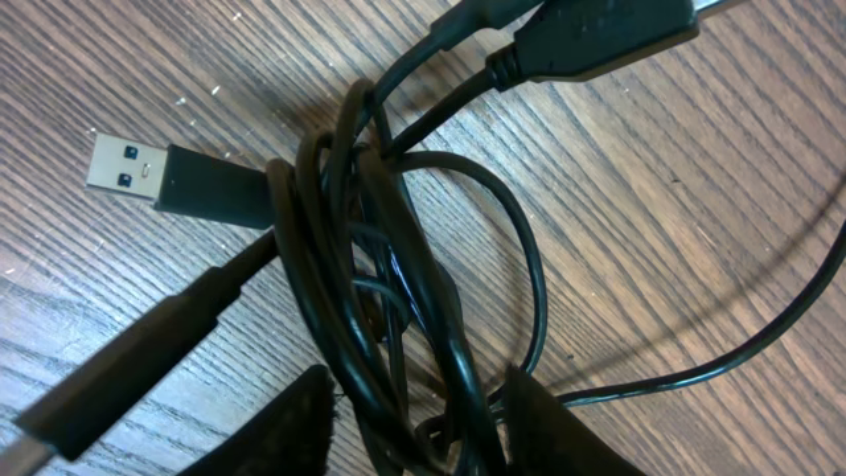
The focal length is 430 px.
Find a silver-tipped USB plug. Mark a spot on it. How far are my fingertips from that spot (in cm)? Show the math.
Where the fingertips would meet: at (420, 390), depth ≈ 9.5 cm
Silver-tipped USB plug: at (132, 167), depth ≈ 8.7 cm
Ahead = object depth − fingertip depth = 8.7 − 9.5 = -0.8 cm
Right of the fingertips ≈ -5.9 cm
Down from the fingertips ≈ -4.8 cm
Distance = √(ahead² + right² + down²) = √((-0.8)² + (-5.9)² + (-4.8)²) = 7.6 cm
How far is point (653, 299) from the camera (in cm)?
17.2
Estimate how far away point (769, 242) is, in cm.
17.7
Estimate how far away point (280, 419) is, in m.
0.068
